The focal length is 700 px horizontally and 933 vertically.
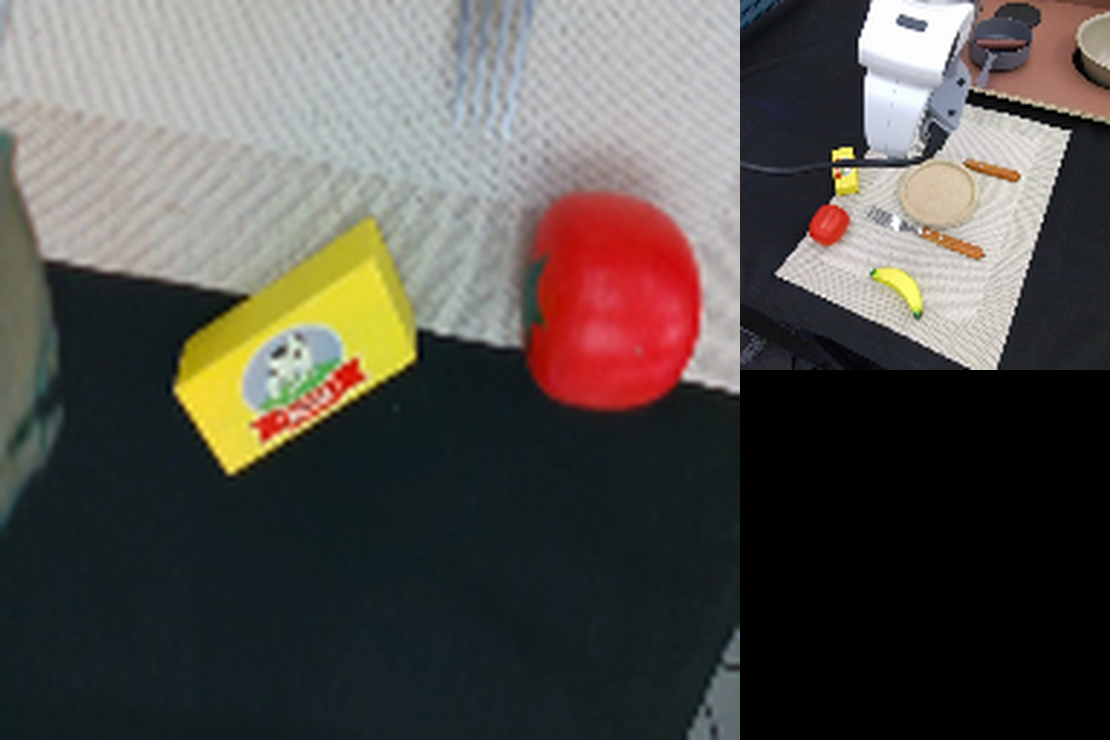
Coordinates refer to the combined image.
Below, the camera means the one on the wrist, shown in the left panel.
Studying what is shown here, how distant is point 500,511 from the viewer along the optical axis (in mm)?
304

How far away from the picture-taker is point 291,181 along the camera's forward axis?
23.9 centimetres

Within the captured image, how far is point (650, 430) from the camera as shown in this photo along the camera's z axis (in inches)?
11.28

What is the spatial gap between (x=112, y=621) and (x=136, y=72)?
0.195m

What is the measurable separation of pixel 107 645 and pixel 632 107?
28.5cm

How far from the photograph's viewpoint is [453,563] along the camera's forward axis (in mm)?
317

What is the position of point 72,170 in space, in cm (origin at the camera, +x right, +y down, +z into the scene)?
(-9.9, -5.2, 23.6)

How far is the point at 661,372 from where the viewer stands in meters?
0.225

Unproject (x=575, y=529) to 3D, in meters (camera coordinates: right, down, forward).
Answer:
(0.090, 0.050, 0.309)

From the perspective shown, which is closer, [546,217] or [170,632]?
[546,217]

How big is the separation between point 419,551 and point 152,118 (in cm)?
17.4

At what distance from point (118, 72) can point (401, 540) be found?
7.07 inches

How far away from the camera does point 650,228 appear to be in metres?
0.223

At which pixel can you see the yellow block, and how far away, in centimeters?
(297, 355), 25.1 centimeters

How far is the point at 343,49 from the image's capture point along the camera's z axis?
8.66 inches

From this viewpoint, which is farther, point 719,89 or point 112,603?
point 112,603

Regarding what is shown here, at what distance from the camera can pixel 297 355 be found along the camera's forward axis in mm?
251
